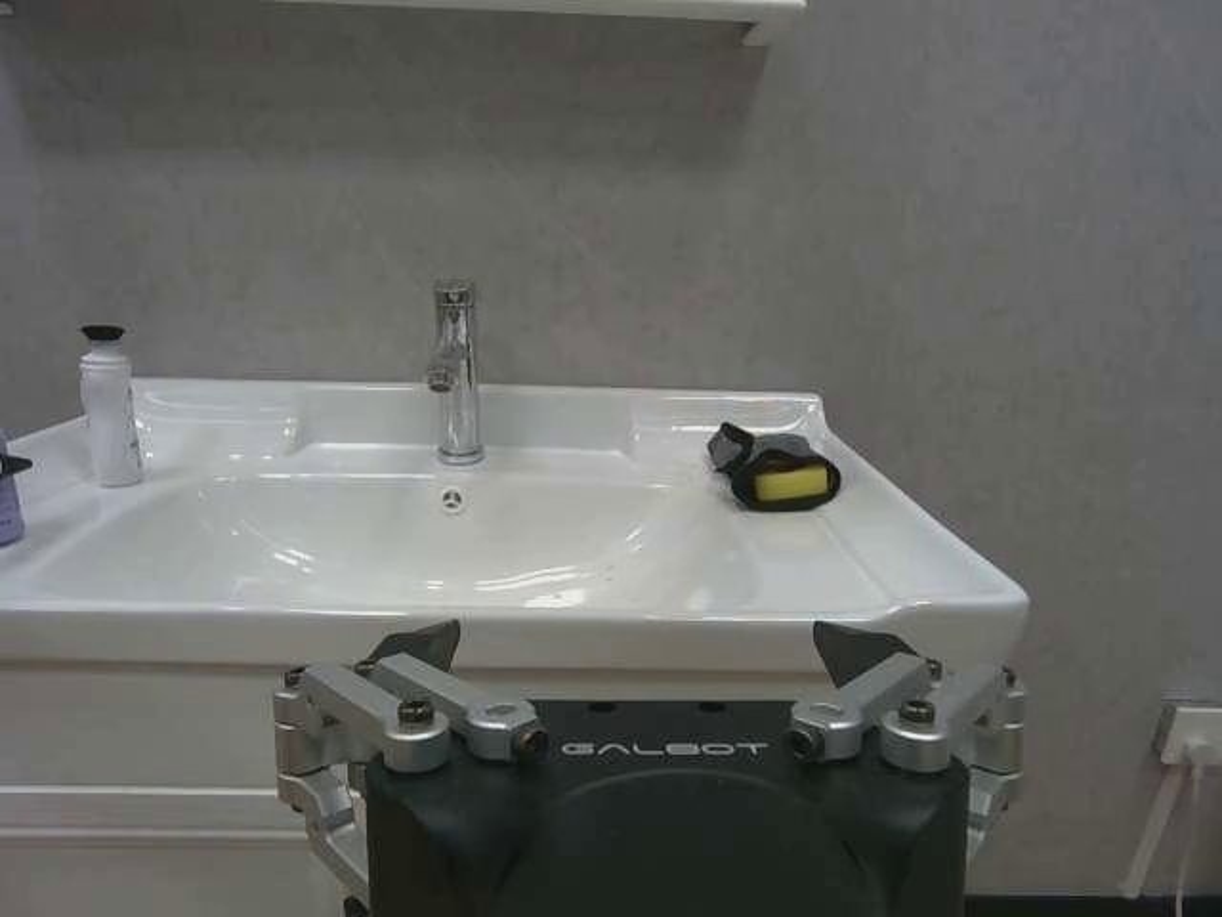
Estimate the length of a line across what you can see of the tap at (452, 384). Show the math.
Actual span: about 19.4 cm
Endpoints: (448, 279), (456, 464)
Span in the image = sqrt((456 - 448)^2 + (464 - 279)^2) = 185 px
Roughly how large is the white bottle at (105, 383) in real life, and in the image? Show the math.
Actual span: about 14.6 cm
Endpoints: (99, 326), (118, 485)
Span in the image = sqrt((118 - 99)^2 + (485 - 326)^2) = 160 px
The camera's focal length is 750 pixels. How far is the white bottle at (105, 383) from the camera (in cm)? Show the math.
Depth = focal length * actual span / span in the image = 750 * 14.6 / 160 = 68.4 cm
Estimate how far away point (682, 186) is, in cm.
80.0
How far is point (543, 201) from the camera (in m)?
0.800
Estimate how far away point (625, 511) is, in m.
0.750
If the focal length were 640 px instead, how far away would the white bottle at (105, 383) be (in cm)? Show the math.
Depth = focal length * actual span / span in the image = 640 * 14.6 / 160 = 58.4 cm
